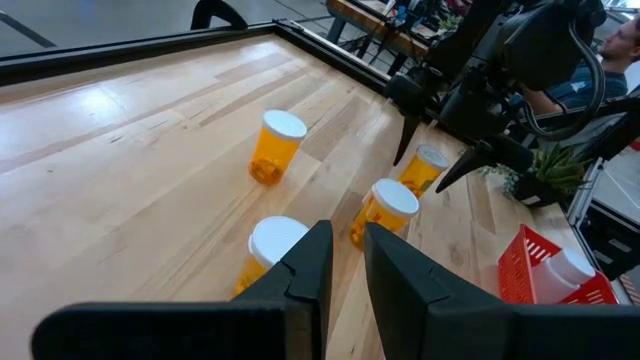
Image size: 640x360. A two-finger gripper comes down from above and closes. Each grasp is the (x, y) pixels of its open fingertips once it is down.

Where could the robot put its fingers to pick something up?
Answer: [[246, 134], [305, 158]]

